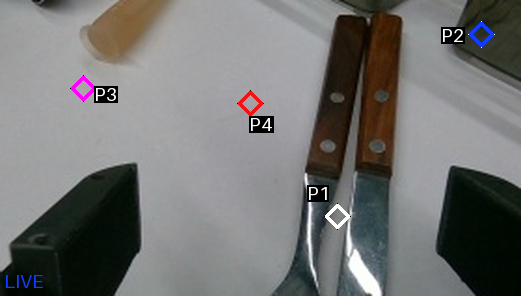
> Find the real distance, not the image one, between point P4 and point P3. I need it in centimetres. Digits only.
8.0
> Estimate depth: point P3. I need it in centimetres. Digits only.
18.8
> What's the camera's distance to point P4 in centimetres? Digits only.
18.0
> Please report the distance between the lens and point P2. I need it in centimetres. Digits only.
18.6
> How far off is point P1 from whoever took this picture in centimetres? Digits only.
14.4
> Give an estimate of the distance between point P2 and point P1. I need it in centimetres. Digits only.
11.3
